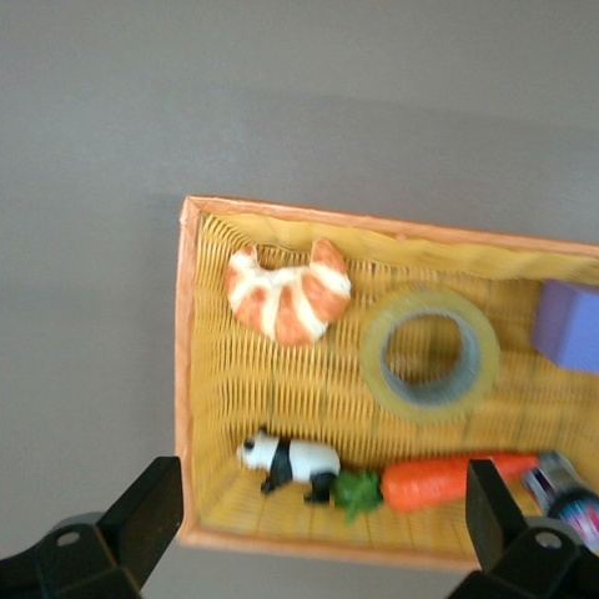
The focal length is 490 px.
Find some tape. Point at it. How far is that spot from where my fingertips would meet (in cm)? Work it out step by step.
Where the fingertips would meet: at (324, 487), depth: about 16.4 cm
Tape: at (448, 396), depth: about 40.5 cm
Ahead = object depth - fingertip depth = 40.5 - 16.4 = 24.1 cm
Right of the fingertips: about 8.9 cm
Down from the fingertips: about 1.4 cm
Straight-line distance = sqrt(ahead^2 + right^2 + down^2) = sqrt(24.1^2 + 8.9^2 + 1.4^2) = 25.7 cm
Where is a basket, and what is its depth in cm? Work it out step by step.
Position in the image: (241, 381)
Opposite edges: (404, 564), (446, 228)
Size in the image = sqrt((446 - 404)^2 + (564 - 228)^2) = 339 px
Actual size: about 28.1 cm
Depth = focal length * actual size / size in the image = 490 * 28.1 / 339 = 40.6 cm
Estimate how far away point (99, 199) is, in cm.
40.6
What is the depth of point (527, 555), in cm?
9.9
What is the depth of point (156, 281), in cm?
42.0
